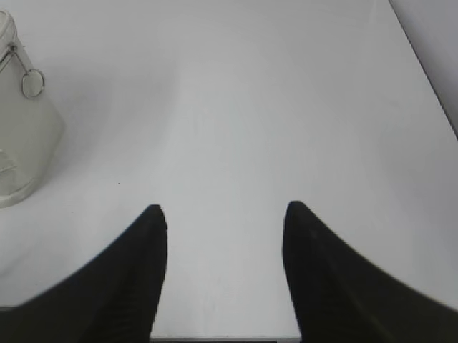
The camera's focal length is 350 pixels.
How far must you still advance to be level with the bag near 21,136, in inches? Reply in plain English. To be level with the bag near 21,136, the gripper must still advance 9.4 inches.
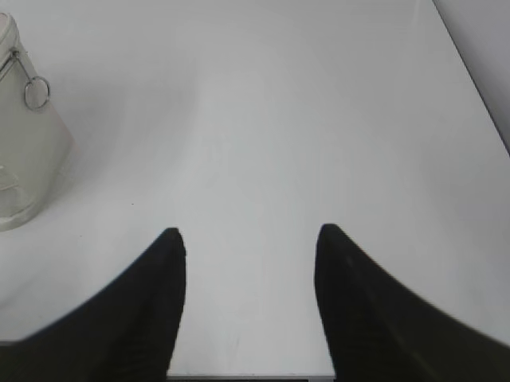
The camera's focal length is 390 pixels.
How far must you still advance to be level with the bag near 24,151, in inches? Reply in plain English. To be level with the bag near 24,151, the gripper must still advance 9.4 inches.
